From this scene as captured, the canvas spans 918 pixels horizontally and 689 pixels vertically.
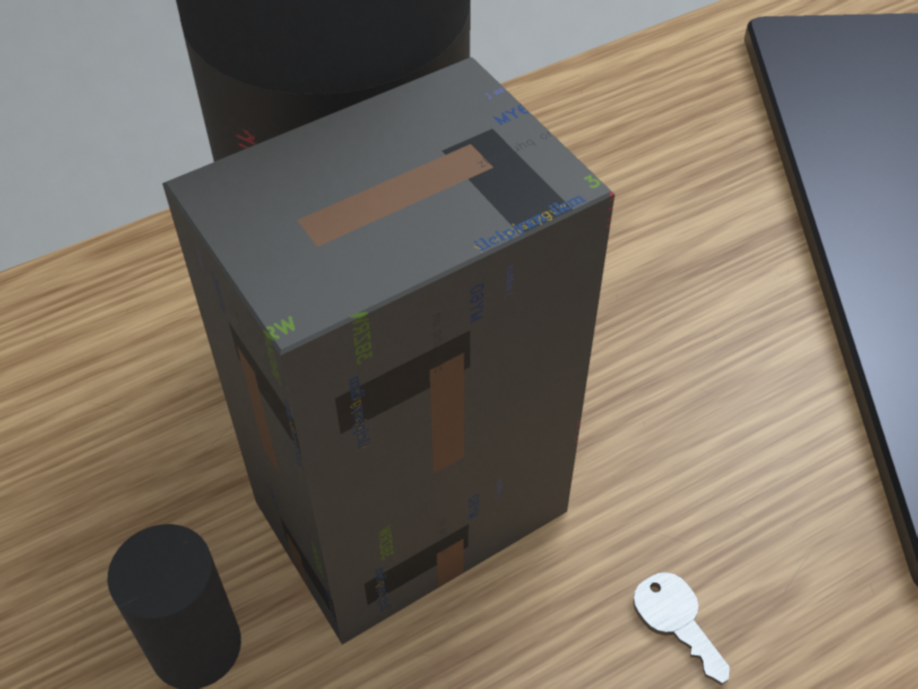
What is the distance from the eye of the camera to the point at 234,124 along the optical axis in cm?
32.8

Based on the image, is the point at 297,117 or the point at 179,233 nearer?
the point at 179,233

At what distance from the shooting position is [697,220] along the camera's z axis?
0.494m

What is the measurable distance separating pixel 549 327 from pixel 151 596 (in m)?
0.140

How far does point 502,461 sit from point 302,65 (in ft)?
0.436

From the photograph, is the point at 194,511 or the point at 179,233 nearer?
the point at 179,233

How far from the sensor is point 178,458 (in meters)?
0.417

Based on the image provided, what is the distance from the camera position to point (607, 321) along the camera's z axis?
1.502ft

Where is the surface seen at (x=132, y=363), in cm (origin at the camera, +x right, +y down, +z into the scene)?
(-13.2, 0.8, 44.5)

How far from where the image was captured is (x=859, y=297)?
0.450m

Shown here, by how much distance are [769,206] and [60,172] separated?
59.49 inches

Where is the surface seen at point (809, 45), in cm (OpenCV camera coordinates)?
(17.6, -15.0, 55.2)

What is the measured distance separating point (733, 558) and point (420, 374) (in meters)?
0.167

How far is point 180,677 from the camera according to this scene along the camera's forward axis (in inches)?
13.93

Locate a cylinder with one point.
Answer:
(176, 605)

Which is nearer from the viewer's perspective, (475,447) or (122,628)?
(475,447)

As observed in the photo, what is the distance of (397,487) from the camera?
317 millimetres

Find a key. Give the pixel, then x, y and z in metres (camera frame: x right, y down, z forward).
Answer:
(678, 620), at (0.074, 0.093, 0.373)

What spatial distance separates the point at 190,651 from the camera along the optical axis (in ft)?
1.116
